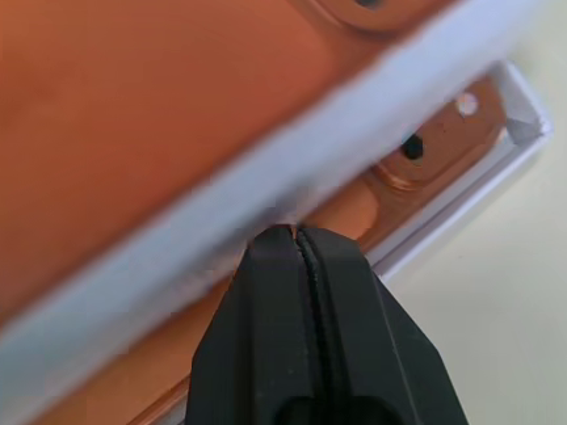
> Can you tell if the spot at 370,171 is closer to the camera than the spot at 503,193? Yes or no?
Yes.
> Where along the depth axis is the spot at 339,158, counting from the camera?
Roughly 9.2 cm.
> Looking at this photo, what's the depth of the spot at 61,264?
Roughly 8.0 cm.
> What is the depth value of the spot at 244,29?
Roughly 9.5 cm.
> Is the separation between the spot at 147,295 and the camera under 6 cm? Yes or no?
No.
